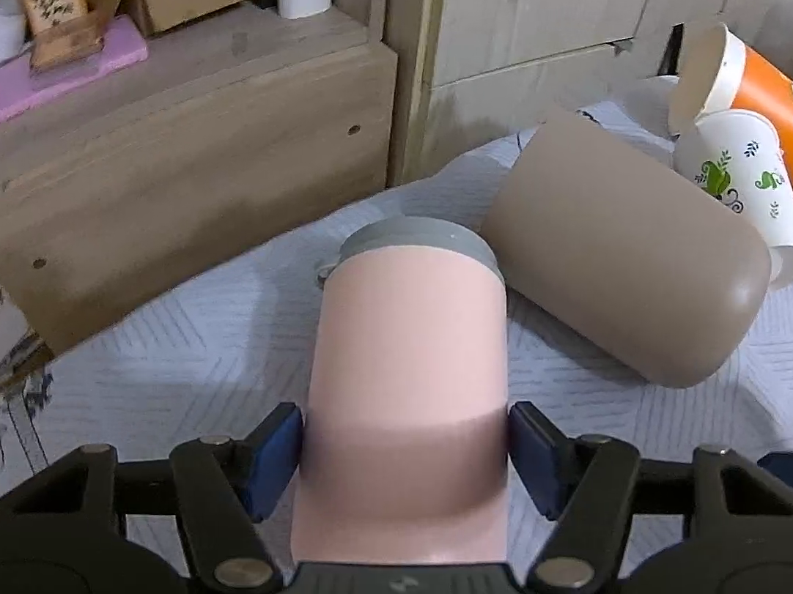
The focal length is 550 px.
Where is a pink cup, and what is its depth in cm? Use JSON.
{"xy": [409, 362], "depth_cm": 13.5}
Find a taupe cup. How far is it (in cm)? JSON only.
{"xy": [621, 260], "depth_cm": 17.3}
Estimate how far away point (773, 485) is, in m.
0.07
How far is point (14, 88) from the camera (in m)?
0.41
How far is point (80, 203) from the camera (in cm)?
41.6
